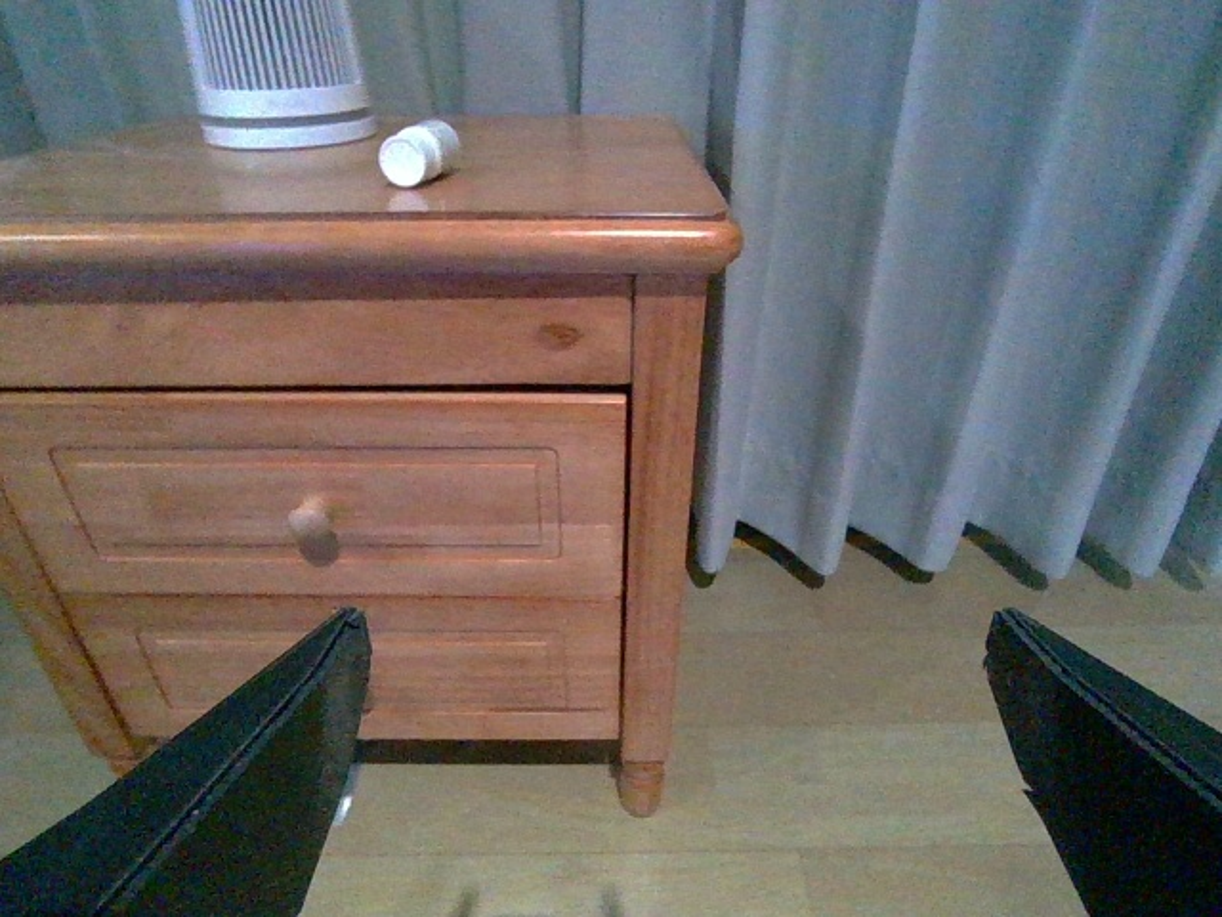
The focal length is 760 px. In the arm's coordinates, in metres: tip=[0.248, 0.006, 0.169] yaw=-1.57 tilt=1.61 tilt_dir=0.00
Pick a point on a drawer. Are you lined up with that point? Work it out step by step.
Drawer: pixel (314, 493)
Going straight down, the gripper lands: below the image
Error right in the image ≈ -0.192 m
Error up in the image ≈ 0.318 m
Image right, in the arm's axes = (cos(yaw), sin(yaw)) = (cos(-1.57), sin(-1.57)) = (0.001, -1.000)
Image up, in the arm's axes = (-sin(yaw), cos(yaw)) = (1.000, 0.001)
Move = error right × image right + error up × image up = -0.192 × (0.001, -1.000) + 0.318 × (1.000, 0.001) = (0.318, 0.192) m
Target = tip + move = (0.248, 0.006) + (0.318, 0.192) = (0.566, 0.198) m
Length of the move = √(0.318² + 0.192²) = 0.371 m
Lined up (within 0.02 m)? 0.371 ≥ 0.02, so no
